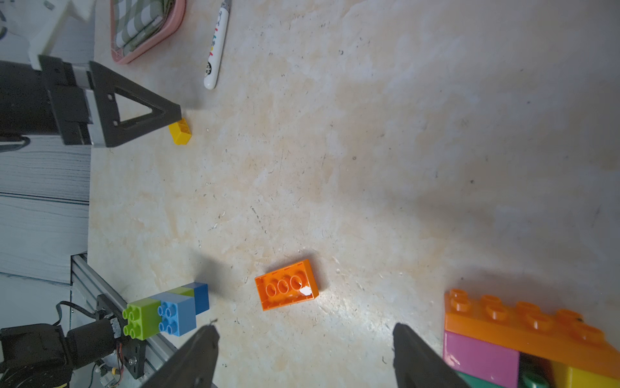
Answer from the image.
Prompt: How much distance separates the camera from the orange brick at 285,288?
Response: Around 0.208 m

Prompt: Okay, pixel 483,227 versus pixel 106,328: which one's closer to the camera?
Response: Pixel 483,227

Prompt: I'd like to know the distance between the orange brick at 285,288 and pixel 87,263.
Response: Around 0.630 m

